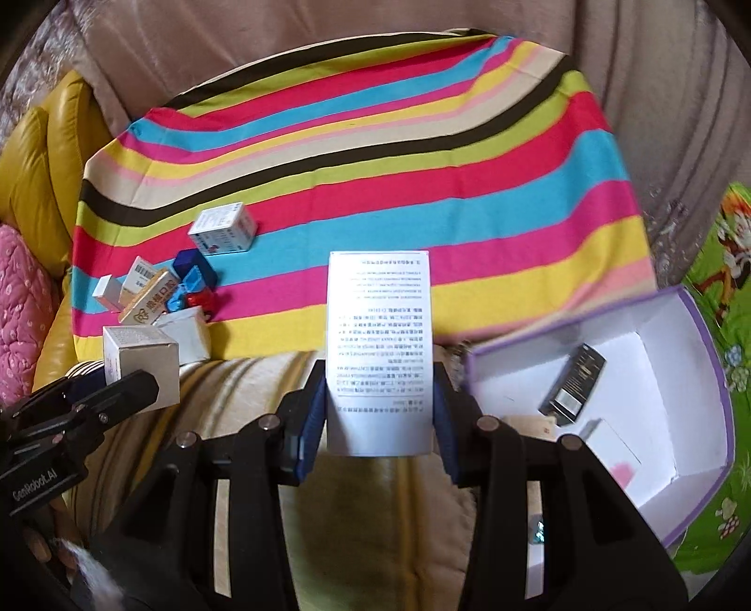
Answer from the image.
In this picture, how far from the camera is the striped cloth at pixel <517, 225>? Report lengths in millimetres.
256

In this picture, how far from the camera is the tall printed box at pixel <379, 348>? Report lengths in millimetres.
102

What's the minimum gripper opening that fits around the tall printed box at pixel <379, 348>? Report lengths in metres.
0.039

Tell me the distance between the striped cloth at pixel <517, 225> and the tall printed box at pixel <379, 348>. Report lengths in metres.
0.222

